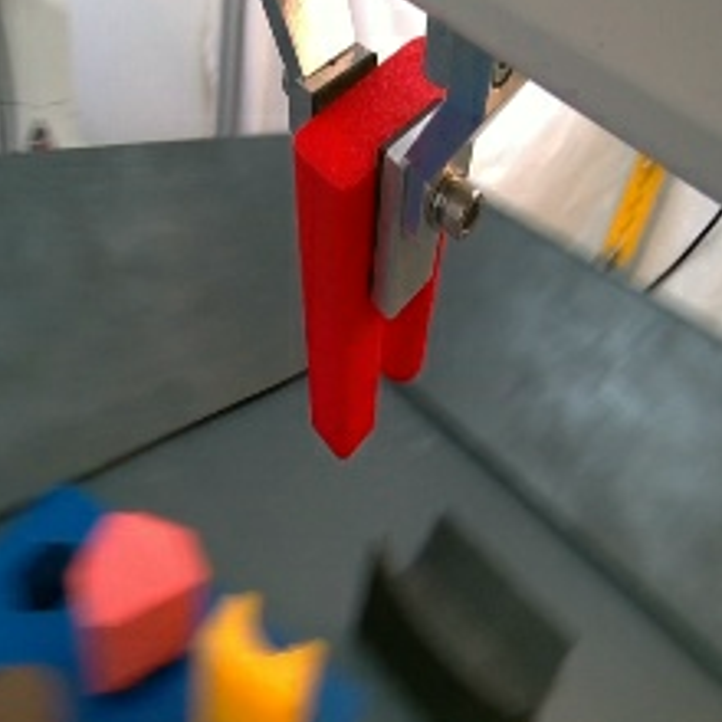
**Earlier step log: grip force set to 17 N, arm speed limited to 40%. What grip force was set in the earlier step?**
The grip force was set to 17 N.

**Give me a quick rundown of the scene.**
The gripper is holding a red block above a grey bin with sloped sides. Below it, out of focus, are a pink faceted block, a yellow block with a curved notch, a black block with a concave top and some blue pieces. Outside the bin there's a pale, cluttered background with a yellow strip and a black cable.

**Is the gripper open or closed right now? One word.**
Closed

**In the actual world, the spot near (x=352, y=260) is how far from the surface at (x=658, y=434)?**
18.4 inches or so.

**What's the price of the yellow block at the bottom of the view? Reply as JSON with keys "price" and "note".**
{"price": null, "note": "can't tell the price from the photo"}

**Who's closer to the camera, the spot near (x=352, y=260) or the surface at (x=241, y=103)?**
the spot near (x=352, y=260)

